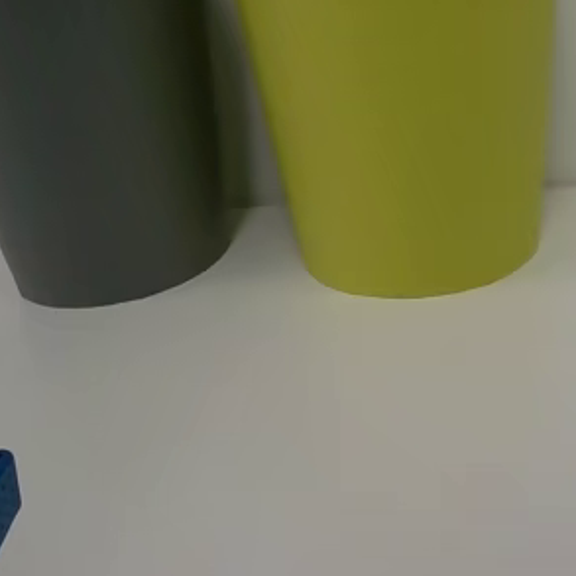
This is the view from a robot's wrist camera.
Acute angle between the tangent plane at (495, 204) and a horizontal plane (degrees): 86
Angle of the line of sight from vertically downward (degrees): 64
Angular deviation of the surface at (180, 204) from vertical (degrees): 4
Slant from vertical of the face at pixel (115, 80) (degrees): 9
